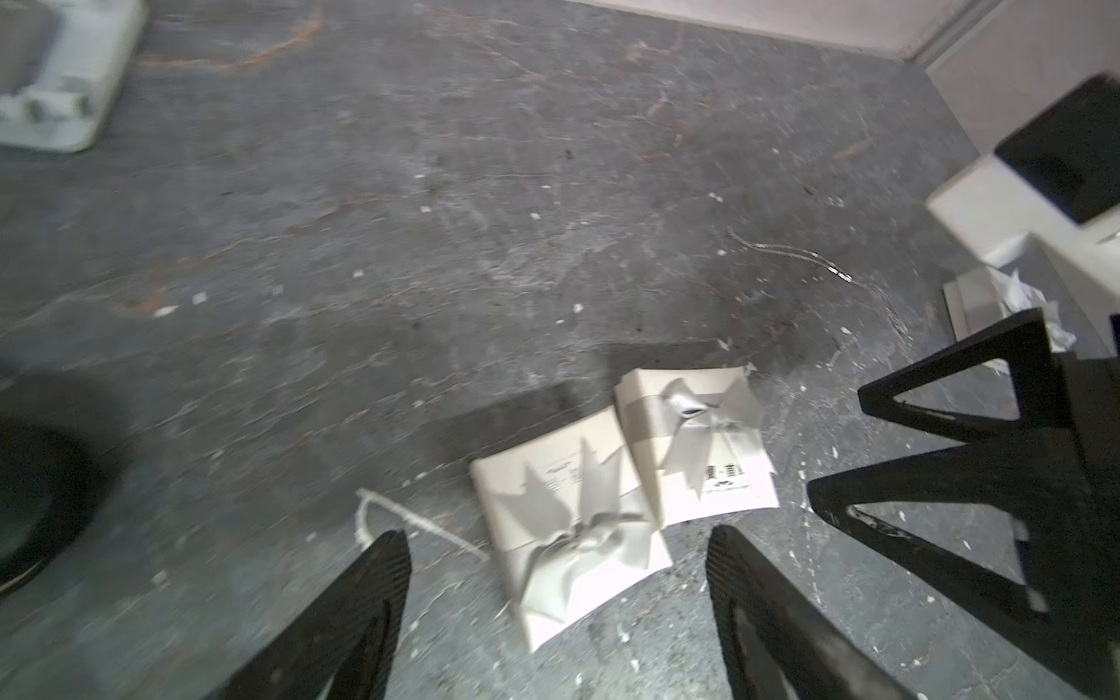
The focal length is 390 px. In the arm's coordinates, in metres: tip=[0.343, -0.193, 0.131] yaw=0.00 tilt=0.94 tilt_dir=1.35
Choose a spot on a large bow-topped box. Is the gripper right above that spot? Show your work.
Large bow-topped box: pixel (569, 514)
Where the gripper would land: (506, 544)
Error right in the image ≈ 0.028 m
Error up in the image ≈ 0.011 m
Image right, in the arm's axes = (cos(yaw), sin(yaw)) = (cos(0.00), sin(0.00)) = (1.000, 0.000)
Image up, in the arm's axes = (-sin(yaw), cos(yaw)) = (0.000, 1.000)
Move = error right × image right + error up × image up = 0.028 × (1.000, 0.000) + 0.011 × (0.000, 1.000) = (0.028, 0.011) m
Target = tip + move = (0.343, -0.193) + (0.028, 0.011) = (0.371, -0.182) m
Distance to move = √(0.028² + 0.011²) = 0.030 m
Lined up (within 0.02 m)? 0.030 ≥ 0.02, so no
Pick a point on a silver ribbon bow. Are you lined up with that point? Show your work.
Silver ribbon bow: pixel (608, 533)
Where the gripper would land: (506, 544)
Error right in the image ≈ 0.044 m
Error up in the image ≈ 0.004 m
Image right, in the arm's axes = (cos(yaw), sin(yaw)) = (cos(0.00), sin(0.00)) = (1.000, 0.000)
Image up, in the arm's axes = (-sin(yaw), cos(yaw)) = (0.000, 1.000)
Move = error right × image right + error up × image up = 0.044 × (1.000, 0.000) + 0.004 × (0.000, 1.000) = (0.044, 0.004) m
Target = tip + move = (0.343, -0.193) + (0.044, 0.004) = (0.387, -0.189) m
Distance to move = √(0.044² + 0.004²) = 0.044 m
Lined up (within 0.02 m)? 0.044 ≥ 0.02, so no
